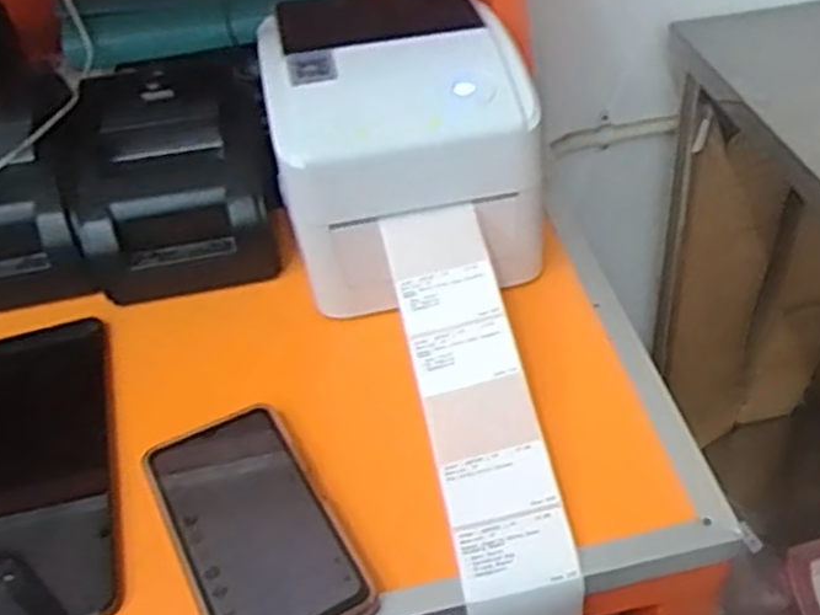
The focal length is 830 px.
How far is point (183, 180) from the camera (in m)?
0.573
